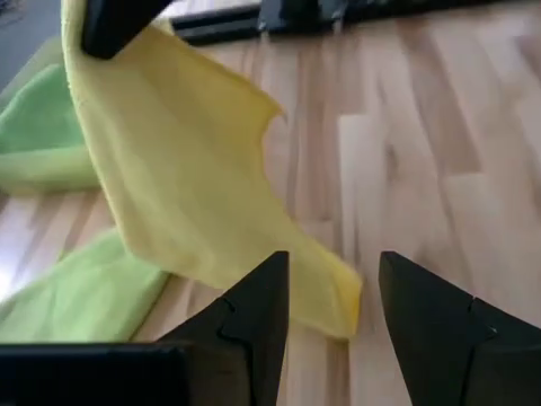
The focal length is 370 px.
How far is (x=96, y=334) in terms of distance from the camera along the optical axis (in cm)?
29.5

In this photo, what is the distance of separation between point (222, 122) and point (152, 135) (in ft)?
0.121

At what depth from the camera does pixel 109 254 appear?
34.5 centimetres

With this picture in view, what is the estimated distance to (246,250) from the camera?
20.5 centimetres

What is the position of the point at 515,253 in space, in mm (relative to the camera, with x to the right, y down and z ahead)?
(191, 39, 265)

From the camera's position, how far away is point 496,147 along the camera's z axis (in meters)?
0.331

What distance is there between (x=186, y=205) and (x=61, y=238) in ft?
0.865

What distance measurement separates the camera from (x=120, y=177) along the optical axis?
7.38 inches

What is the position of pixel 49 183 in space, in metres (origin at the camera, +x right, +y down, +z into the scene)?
(-0.243, -0.022, 0.427)

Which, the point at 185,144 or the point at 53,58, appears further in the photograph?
the point at 53,58

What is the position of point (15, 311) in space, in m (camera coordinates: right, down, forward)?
(-0.222, 0.095, 0.340)

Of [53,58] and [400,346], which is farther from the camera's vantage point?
[53,58]

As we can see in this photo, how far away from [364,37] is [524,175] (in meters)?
0.300

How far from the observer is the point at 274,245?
207mm

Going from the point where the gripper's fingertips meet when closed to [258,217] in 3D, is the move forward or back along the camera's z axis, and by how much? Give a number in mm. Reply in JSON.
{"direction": "forward", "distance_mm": 98}

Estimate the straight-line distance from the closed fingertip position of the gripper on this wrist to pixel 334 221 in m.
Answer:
0.221

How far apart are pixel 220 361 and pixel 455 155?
1.158 feet

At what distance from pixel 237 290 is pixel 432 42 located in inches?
19.50

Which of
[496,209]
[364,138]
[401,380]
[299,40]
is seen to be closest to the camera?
[401,380]

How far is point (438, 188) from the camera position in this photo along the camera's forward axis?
0.319 meters

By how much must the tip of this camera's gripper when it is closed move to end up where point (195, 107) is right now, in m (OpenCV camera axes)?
(-0.059, -0.069, 0.086)

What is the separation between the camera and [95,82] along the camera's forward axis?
170 mm

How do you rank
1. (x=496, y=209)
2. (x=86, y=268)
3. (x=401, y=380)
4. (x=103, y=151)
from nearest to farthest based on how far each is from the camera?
(x=103, y=151) < (x=401, y=380) < (x=496, y=209) < (x=86, y=268)

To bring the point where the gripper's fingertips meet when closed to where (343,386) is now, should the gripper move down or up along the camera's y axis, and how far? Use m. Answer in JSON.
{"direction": "down", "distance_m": 0.104}

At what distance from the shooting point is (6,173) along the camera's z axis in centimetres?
42.0

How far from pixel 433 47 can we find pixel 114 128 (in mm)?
425

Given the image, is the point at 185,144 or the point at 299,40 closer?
the point at 185,144
